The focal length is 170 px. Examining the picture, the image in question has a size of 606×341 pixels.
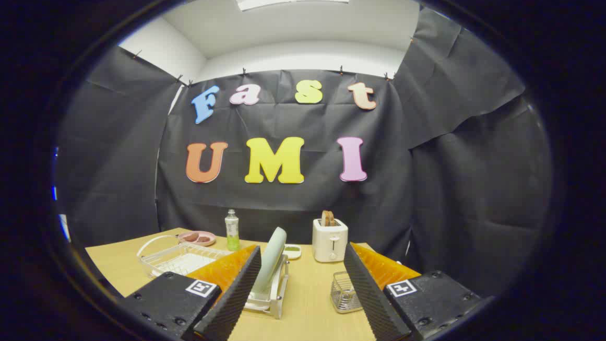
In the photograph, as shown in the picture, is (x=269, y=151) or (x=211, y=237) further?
(x=269, y=151)

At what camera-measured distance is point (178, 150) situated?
36.98 inches

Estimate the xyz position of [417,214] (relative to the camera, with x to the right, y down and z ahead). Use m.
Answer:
(0.660, 0.276, 0.767)

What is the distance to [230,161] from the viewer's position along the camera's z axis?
94.4 cm

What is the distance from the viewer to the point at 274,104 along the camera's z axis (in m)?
1.01

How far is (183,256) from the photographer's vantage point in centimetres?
43.8

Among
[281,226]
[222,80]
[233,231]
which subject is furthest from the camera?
[222,80]

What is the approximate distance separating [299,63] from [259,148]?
2.978 ft

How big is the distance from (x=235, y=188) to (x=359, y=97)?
3.401 feet

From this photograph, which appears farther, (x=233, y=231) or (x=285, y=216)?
(x=285, y=216)

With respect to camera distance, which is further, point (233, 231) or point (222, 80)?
point (222, 80)

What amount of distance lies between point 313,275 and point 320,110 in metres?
1.00

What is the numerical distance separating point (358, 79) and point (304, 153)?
2.596 ft

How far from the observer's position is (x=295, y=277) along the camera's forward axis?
1.392 feet

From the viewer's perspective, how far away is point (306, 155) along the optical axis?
956mm

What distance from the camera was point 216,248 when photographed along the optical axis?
0.62 m

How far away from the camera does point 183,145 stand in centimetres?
95.0

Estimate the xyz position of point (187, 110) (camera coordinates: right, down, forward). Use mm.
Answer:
(-913, -560, 1009)

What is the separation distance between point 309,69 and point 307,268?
139.6 centimetres

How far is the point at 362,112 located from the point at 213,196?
43.97 inches

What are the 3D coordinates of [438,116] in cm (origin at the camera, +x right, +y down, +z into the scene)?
(67.9, -33.0, 59.1)

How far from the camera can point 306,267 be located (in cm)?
50.9

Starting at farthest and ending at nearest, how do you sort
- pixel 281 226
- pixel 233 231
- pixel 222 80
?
pixel 222 80 > pixel 281 226 > pixel 233 231
